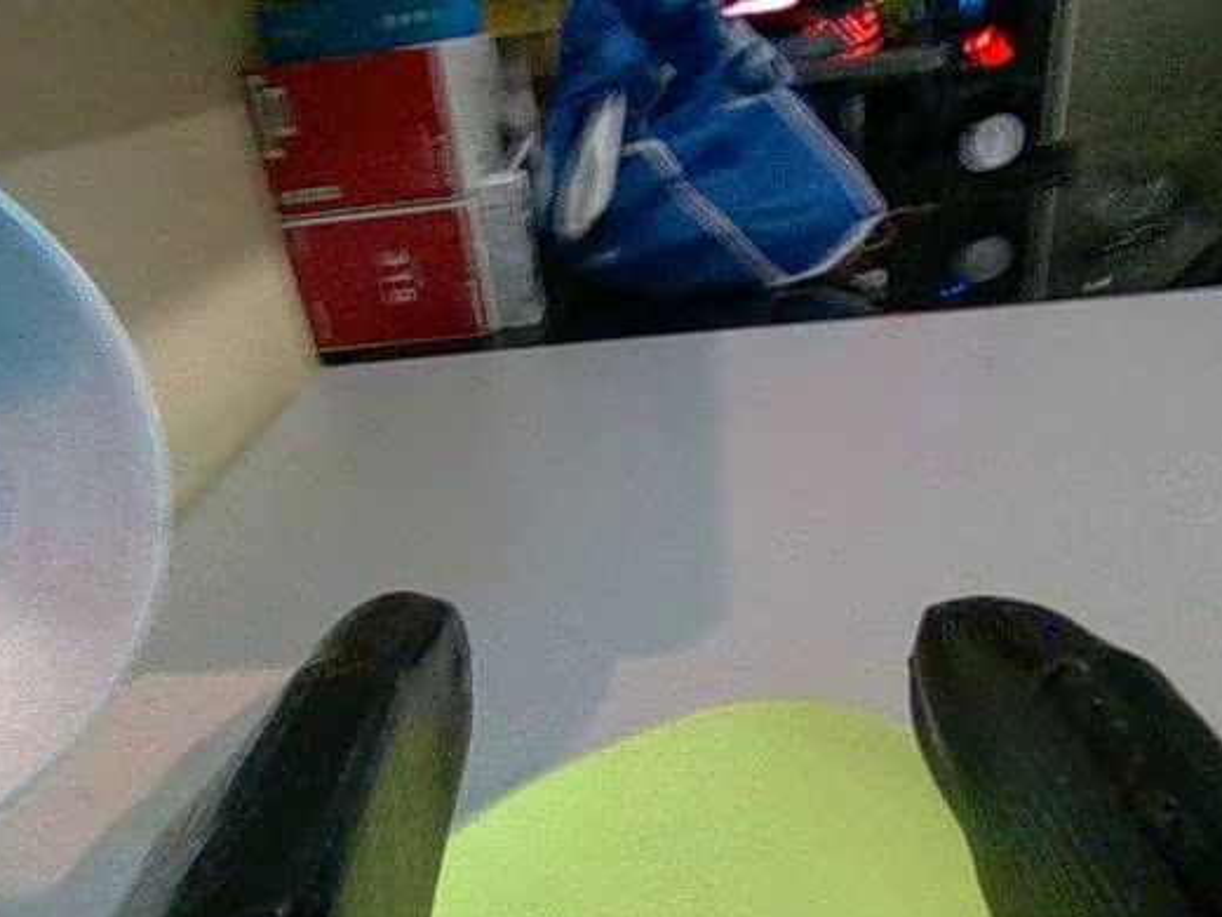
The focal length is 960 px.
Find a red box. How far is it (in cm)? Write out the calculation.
Position in the image: (403, 154)
Edge pixels: (261, 147), (495, 112)
Span in the image = sqrt((495 - 261)**2 + (147 - 112)**2) = 237 px
Real span ~ 18.1 cm
Distance = focal length * real span / span in the image = 960 * 18.1 / 237 = 73.3 cm
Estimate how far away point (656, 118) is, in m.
0.75
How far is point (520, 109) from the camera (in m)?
0.82
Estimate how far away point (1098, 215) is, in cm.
83.3
